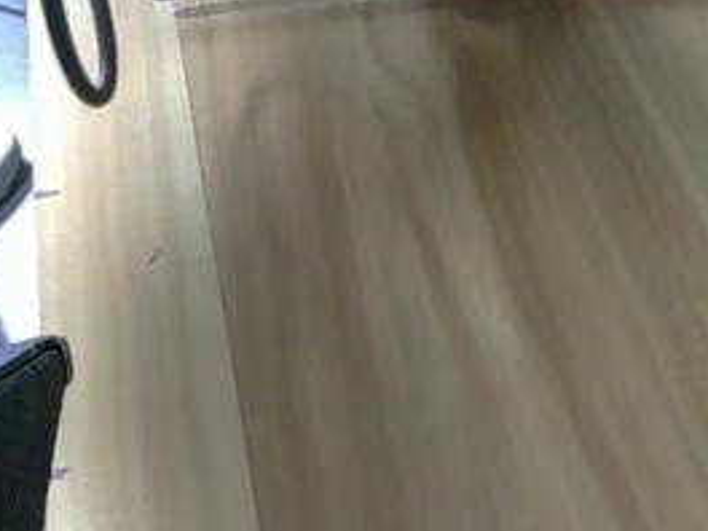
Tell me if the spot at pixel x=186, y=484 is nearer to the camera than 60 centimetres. yes
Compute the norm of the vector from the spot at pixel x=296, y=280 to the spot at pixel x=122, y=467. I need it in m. approximately 0.07 metres
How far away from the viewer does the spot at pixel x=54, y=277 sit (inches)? approximately 12 inches
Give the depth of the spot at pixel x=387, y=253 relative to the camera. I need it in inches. approximately 12 inches
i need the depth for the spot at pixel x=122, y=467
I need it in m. approximately 0.27 metres
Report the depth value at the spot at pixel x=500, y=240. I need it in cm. approximately 29 centimetres
